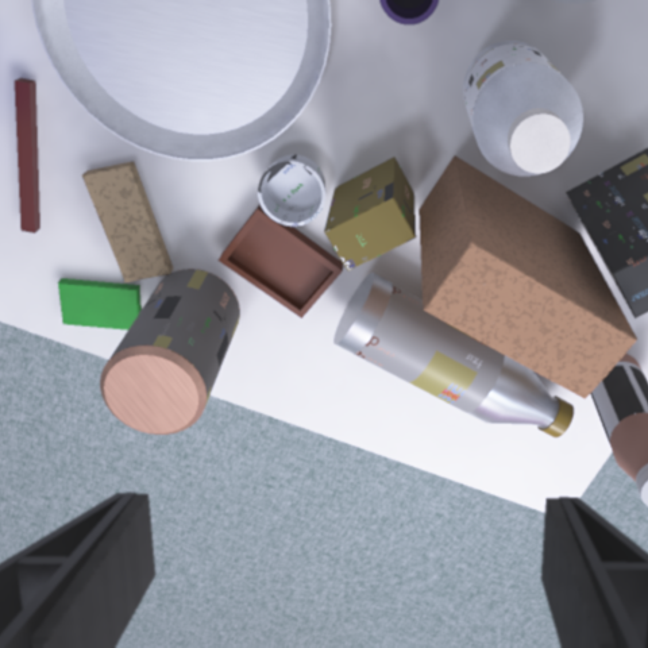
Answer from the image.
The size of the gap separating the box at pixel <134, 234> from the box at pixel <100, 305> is 0.6 centimeters.
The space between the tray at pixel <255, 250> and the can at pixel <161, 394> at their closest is 1.5 centimeters.
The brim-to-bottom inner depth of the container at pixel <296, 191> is 1.8 centimeters.
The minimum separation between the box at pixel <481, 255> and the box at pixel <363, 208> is 0.9 centimeters.
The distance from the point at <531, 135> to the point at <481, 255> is 6.5 centimeters.
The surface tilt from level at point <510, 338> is 0°.
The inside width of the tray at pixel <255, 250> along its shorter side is 4.1 centimeters.
